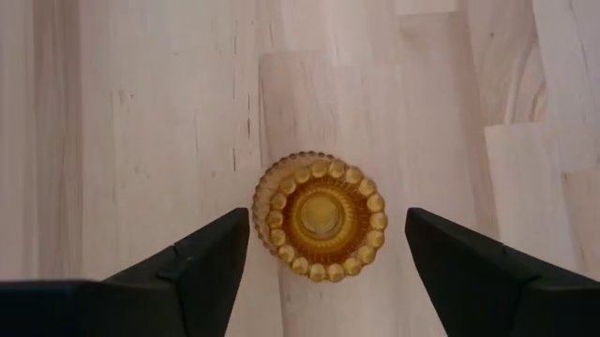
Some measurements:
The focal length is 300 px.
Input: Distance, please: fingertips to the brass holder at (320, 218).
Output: 12 mm.
